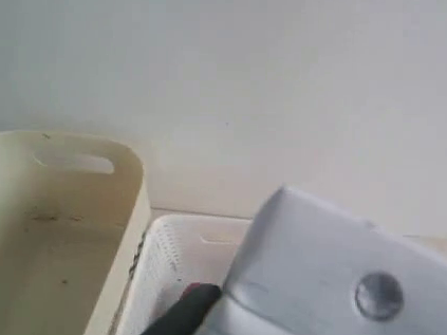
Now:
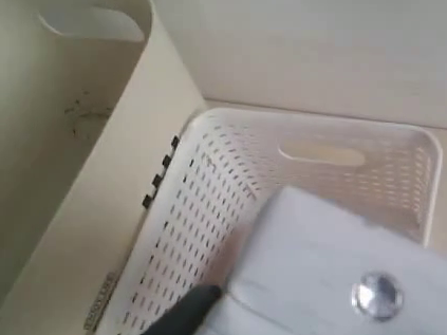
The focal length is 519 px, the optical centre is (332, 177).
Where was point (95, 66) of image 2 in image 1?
[62, 185]
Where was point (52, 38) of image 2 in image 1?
[37, 168]
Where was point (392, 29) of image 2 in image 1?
[267, 172]
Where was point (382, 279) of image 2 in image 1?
moved
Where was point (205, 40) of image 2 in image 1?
[146, 171]
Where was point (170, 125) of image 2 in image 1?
[141, 225]
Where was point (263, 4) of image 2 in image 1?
[194, 156]
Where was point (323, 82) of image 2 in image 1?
[221, 197]
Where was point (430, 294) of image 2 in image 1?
moved
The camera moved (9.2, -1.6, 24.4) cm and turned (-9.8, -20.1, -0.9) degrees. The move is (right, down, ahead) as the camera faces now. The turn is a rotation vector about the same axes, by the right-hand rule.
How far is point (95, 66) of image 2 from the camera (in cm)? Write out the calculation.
Match in image 1: (62, 185)
Lens distortion: small
With the camera's turn undone = (62, 185) rotated by (9.8, 20.1, 0.9) degrees = (264, 96)
Shift in x = 264 − 95 = 169 px
Pixels from centre = 264 − 332 = -68 px
Depth = (focal length × move right − pixels from centre × move ahead) / shift = (519 × 9.2 − (-68) × 24.4) / 169 = (4774.8 − (-1659.2)) / 169 = 6434 / 169 = 38.1 cm
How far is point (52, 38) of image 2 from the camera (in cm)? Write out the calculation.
Match in image 1: (37, 168)
Lens distortion: small
With the camera's turn undone = (37, 168) rotated by (9.8, 20.1, 0.9) degrees = (243, 81)
Shift in x = 243 − 52 = 191 px
Pixels from centre = 243 − 332 = -89 px
Depth = (focal length × move right − pixels from centre × move ahead) / shift = (519 × 9.2 − (-89) × 24.4) / 191 = (4774.8 − (-2171.6)) / 191 = 6946.4 / 191 = 36.4 cm
